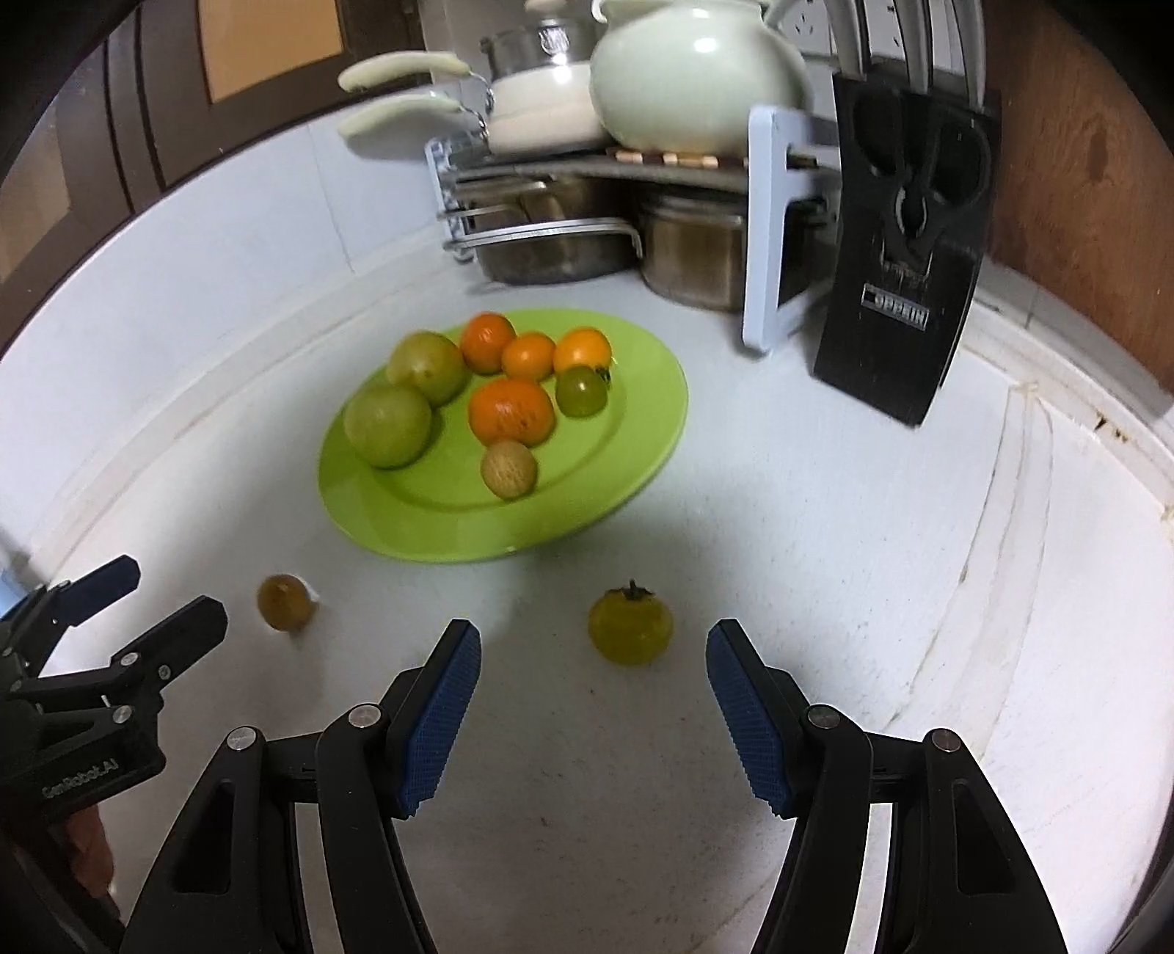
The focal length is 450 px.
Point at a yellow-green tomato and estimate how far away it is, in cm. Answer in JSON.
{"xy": [629, 626], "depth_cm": 14.9}
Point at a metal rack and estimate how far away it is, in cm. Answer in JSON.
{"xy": [609, 169], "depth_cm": 24.5}
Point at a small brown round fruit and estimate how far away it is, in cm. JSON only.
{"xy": [282, 601], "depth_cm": 17.0}
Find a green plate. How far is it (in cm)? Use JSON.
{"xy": [623, 441], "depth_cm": 22.2}
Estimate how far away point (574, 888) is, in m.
0.109
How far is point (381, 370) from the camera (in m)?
0.290
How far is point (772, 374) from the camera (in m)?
0.270
